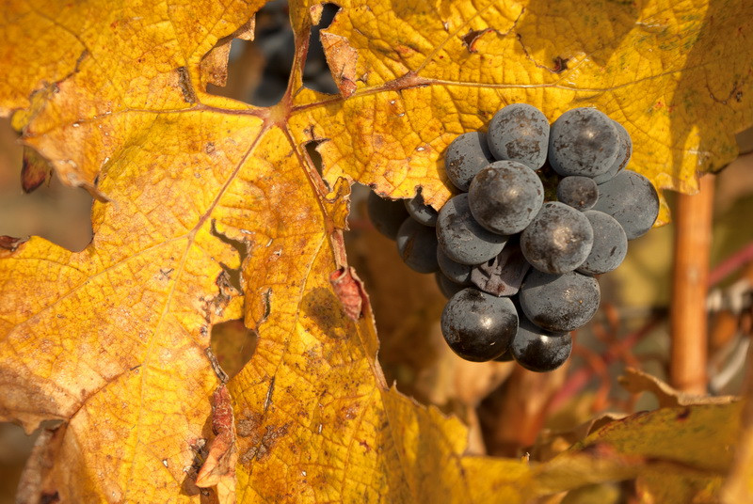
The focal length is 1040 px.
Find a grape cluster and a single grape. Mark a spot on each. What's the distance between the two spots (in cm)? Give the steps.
Grape cluster: at (523, 230), depth ≈ 18.2 cm
Single grape: at (478, 324), depth ≈ 18.6 cm
Offset across the image ≈ 1.8 cm
Depth offset = 18.6 - 18.2 = 0.4 cm
Distance = sqrt(offset across the image^2 + depth offset^2) = sqrt(1.8^2 + 0.4^2) = 1.8 cm
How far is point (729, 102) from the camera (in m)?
0.201
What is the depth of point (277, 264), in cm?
20.2
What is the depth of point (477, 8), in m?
0.191
